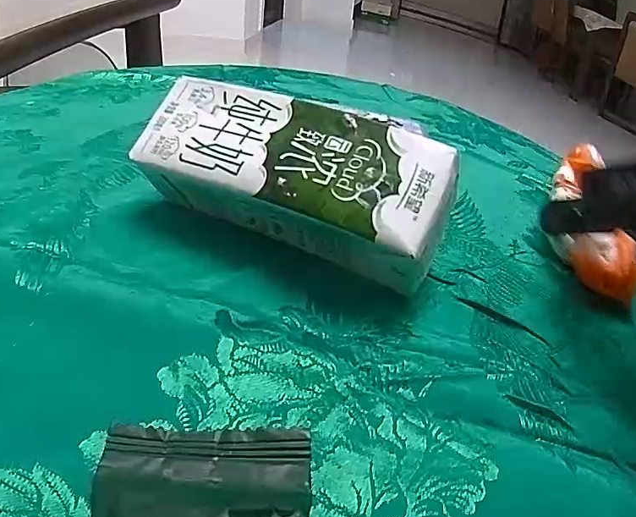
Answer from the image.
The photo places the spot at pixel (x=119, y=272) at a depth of 182 millimetres.
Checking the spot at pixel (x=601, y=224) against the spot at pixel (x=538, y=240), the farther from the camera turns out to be the spot at pixel (x=538, y=240).
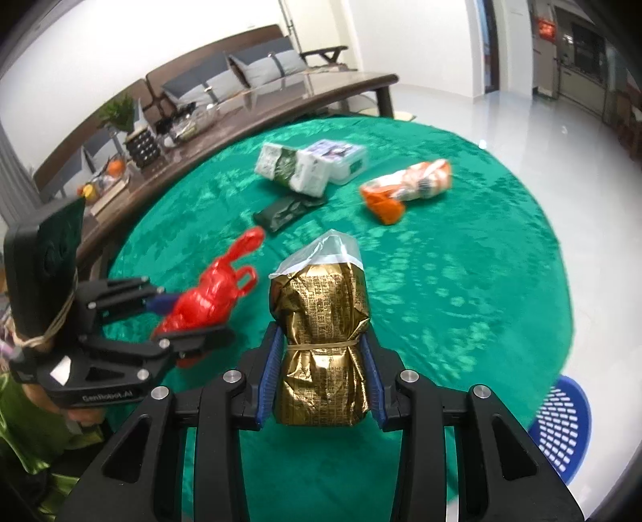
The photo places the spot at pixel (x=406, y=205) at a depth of 253 millimetres.
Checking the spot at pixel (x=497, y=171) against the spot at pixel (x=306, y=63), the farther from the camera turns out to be the spot at pixel (x=306, y=63).
